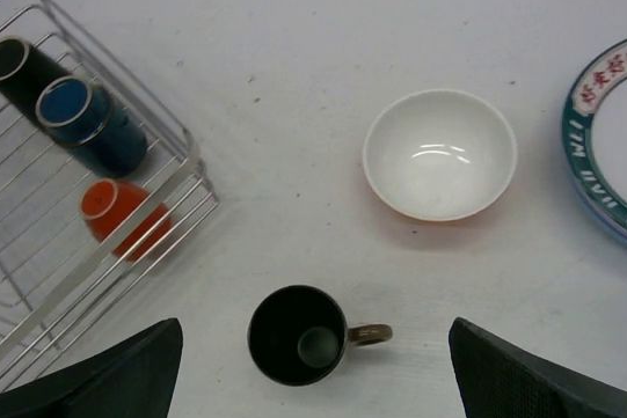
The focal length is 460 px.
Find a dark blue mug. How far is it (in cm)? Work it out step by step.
Pixel: (79, 112)
Edges: (68, 150), (116, 102)
Apparent size = sqrt((116 - 68)^2 + (150 - 102)^2) = 68 px
Actual size ≈ 5.8 cm
Depth = focal length * actual size / apparent size = 460 * 5.8 / 68 = 39.2 cm
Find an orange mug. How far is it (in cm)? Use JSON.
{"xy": [110, 199], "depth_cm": 35.9}
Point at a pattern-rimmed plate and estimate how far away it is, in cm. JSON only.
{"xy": [620, 117], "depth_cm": 36.0}
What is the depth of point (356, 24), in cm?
47.0
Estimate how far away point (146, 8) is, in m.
0.533
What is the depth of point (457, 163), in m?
0.390
